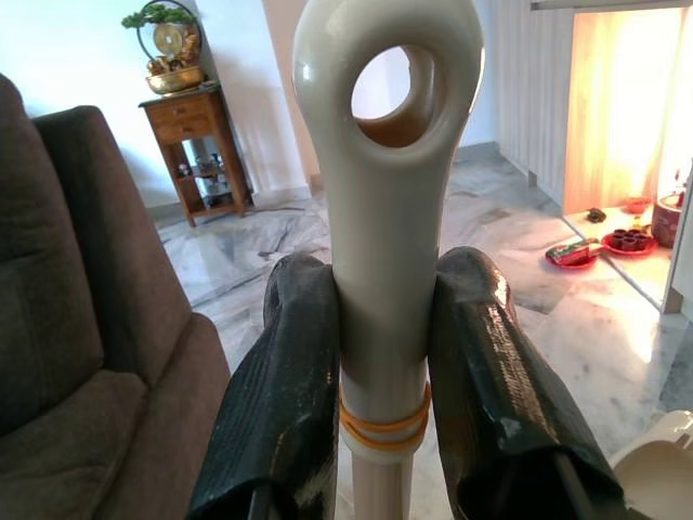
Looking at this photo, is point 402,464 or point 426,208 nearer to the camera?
point 426,208

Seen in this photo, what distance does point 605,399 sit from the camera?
941mm

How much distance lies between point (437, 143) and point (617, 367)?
3.761 ft

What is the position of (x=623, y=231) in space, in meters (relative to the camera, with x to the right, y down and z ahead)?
(0.861, -0.084, 1.382)

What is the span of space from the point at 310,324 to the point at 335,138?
0.029 m

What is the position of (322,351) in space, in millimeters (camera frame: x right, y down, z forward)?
(-4, 14, 66)

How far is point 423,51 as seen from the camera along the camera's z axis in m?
0.066

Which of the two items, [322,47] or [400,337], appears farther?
[400,337]

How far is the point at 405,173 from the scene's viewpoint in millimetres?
67

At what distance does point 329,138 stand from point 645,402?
3.611 feet

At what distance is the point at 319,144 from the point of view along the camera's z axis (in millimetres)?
69

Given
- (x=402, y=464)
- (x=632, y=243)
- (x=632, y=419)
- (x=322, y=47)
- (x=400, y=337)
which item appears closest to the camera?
(x=322, y=47)

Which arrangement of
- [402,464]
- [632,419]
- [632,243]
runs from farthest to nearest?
1. [632,243]
2. [632,419]
3. [402,464]

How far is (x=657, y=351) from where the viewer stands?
1023 millimetres

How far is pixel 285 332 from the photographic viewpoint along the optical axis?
0.225 feet

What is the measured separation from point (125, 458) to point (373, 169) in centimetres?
55.1

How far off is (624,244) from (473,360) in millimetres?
1525

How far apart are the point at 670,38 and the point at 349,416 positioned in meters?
1.773

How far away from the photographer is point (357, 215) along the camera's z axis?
2.86 inches

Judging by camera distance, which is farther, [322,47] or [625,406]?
[625,406]

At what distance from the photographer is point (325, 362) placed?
6.4 centimetres

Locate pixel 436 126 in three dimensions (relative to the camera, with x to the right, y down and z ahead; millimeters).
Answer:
(13, -20, 67)

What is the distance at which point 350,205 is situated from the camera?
0.236 ft
